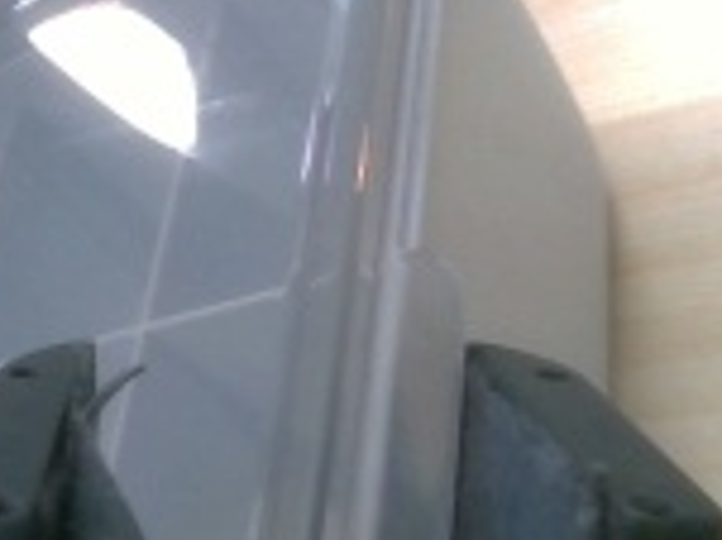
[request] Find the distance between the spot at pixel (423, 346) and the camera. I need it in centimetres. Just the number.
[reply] 9.8
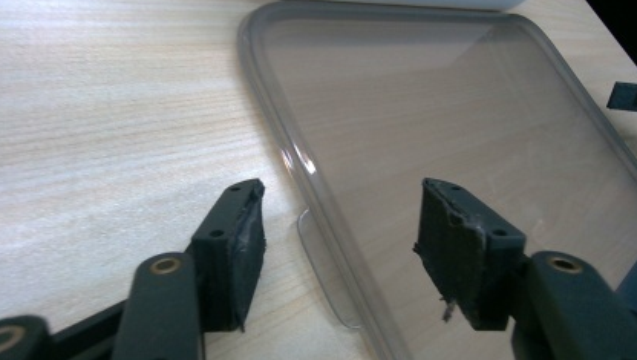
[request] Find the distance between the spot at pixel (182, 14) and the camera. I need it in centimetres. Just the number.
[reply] 13.8
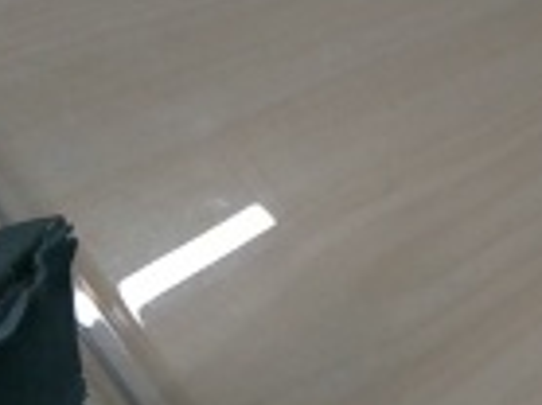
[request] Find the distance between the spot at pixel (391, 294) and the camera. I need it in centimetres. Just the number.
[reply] 16.5
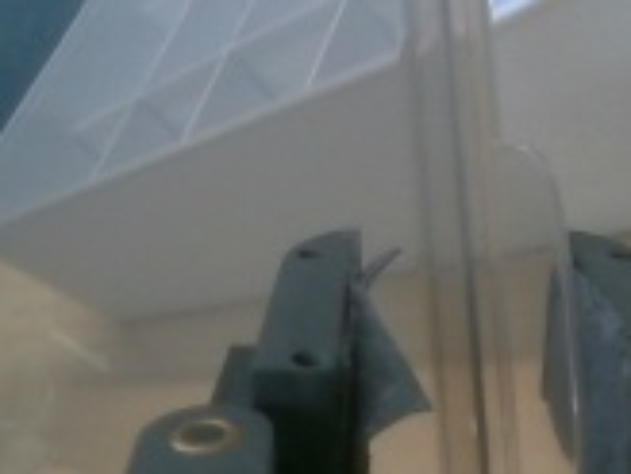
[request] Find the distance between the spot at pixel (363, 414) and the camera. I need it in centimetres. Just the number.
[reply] 8.1
